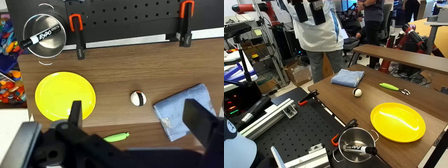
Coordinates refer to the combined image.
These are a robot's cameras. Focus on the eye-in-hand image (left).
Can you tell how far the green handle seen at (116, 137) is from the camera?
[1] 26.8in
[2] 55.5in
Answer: [1] 26.8in
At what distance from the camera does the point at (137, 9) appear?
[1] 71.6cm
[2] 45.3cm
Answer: [2] 45.3cm
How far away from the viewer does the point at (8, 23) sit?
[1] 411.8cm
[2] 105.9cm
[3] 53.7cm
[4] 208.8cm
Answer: [2] 105.9cm
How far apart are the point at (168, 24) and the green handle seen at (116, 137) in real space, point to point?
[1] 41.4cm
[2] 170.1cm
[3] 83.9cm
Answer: [1] 41.4cm
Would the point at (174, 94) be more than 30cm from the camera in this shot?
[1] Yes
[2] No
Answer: [1] Yes
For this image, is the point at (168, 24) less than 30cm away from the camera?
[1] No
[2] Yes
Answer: [1] No
